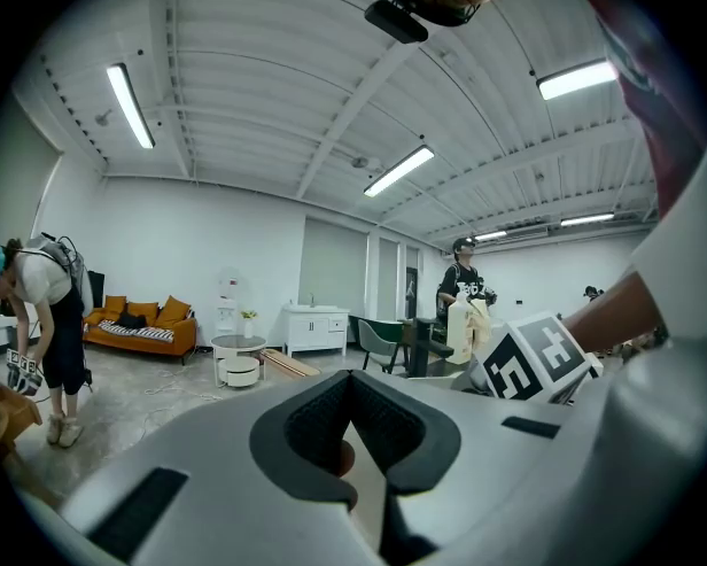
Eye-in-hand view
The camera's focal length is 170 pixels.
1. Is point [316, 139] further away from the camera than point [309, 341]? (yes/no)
No
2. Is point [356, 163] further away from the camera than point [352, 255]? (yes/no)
No
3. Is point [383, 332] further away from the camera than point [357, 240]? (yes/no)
No
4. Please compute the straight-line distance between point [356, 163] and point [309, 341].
Around 2.39 m
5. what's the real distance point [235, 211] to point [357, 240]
Around 2.37 m
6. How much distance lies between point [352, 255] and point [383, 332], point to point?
Around 1.69 m
